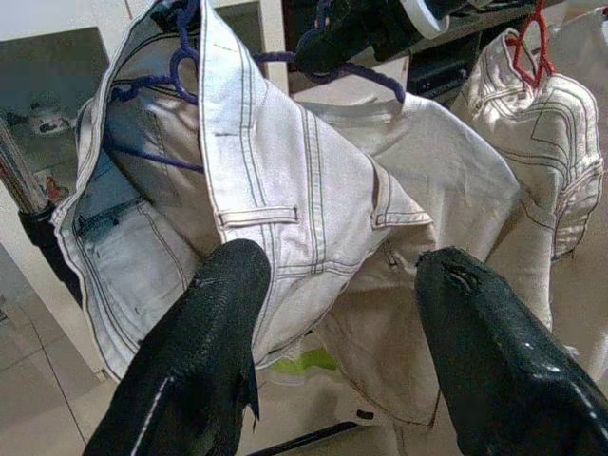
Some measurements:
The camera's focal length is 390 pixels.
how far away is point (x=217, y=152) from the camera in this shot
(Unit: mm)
254

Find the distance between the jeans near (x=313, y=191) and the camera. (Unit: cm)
26.9

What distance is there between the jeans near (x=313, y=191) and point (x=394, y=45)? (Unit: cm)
11.8

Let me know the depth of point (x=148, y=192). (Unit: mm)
438

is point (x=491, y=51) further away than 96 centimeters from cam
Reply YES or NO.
NO

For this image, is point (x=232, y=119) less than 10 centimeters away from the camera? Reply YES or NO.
NO

